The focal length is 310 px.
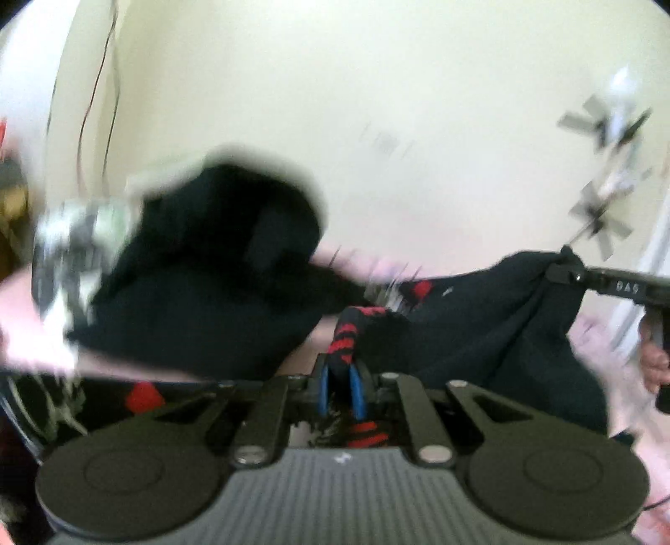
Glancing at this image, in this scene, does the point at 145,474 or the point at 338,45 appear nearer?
the point at 145,474

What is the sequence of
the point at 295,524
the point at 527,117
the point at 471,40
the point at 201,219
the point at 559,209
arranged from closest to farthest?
the point at 295,524
the point at 201,219
the point at 471,40
the point at 527,117
the point at 559,209

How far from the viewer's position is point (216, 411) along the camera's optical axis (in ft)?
0.244

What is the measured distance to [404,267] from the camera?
0.568 meters

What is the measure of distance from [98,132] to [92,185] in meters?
0.113

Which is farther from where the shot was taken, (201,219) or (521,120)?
(521,120)

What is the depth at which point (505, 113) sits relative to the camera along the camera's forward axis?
43.2 cm

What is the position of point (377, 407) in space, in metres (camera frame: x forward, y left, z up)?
(0.095, -0.012, -0.038)

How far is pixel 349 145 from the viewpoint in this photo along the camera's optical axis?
0.473 m

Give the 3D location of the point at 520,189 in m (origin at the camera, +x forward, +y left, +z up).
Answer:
(0.494, -0.335, 0.183)

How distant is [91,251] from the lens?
23.7 cm

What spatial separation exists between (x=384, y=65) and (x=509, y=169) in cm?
28.3

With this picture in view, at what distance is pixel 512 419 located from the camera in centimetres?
7.0

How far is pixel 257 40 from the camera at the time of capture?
38.5 centimetres

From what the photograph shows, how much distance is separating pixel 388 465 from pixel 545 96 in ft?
2.098

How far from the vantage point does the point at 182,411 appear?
74 millimetres

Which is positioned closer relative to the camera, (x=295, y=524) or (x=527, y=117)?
(x=295, y=524)

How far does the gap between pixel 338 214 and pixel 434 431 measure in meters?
0.489

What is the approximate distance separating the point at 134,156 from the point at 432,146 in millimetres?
548

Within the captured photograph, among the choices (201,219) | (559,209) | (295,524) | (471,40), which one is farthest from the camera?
(559,209)

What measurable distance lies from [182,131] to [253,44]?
0.194 metres

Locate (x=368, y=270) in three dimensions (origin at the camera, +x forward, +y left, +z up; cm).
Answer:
(51.9, -4.5, 2.9)

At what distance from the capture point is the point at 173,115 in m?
0.437
